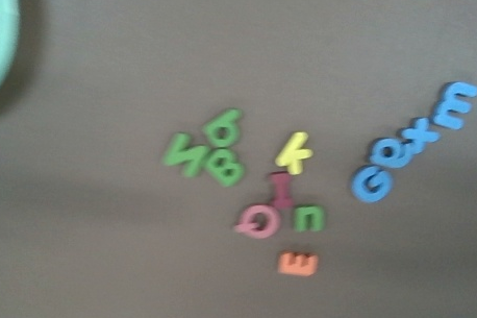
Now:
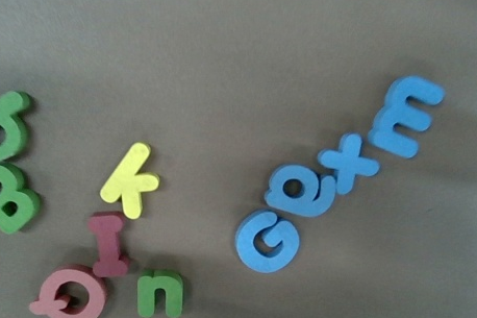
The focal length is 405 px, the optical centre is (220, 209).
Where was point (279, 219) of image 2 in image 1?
[379, 170]
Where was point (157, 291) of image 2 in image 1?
[308, 215]
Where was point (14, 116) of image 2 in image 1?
[232, 122]
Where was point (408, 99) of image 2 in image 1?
[456, 95]
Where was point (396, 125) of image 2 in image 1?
[449, 111]
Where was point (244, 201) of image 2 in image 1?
[357, 161]
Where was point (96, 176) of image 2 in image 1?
[274, 152]
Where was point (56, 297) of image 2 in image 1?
[249, 222]
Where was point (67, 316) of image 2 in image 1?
[254, 233]
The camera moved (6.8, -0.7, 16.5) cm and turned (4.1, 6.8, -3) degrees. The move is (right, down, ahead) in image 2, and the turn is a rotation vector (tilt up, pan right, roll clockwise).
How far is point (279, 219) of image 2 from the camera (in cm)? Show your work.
Same point in image 1: (379, 170)
Lens distortion: small
With the camera's turn undone = (379, 170) rotated by (-4.1, -6.8, 3) degrees = (326, 207)
Parallax in x = 326 − 279 = 47 px
Pixels from centre = 326 − 220 = 106 px
Depth = (focal length × move right − pixels from centre × move ahead) ÷ parallax = (405 × 6.8 − 106 × 16.5) ÷ 47 = (2754 − 1749) ÷ 47 = 1005 ÷ 47 = 21.4 cm
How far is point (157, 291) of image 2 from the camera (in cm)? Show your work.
Same point in image 1: (308, 215)
Lens distortion: small
With the camera's turn undone = (308, 215) rotated by (-4.1, -6.8, 3) degrees = (258, 247)
Parallax in x = 258 − 157 = 101 px
Pixels from centre = 258 − 220 = 38 px
Depth = (focal length × move right − pixels from centre × move ahead) ÷ parallax = (405 × 6.8 − 38 × 16.5) ÷ 101 = (2754 − 627) ÷ 101 = 2127 ÷ 101 = 21.1 cm
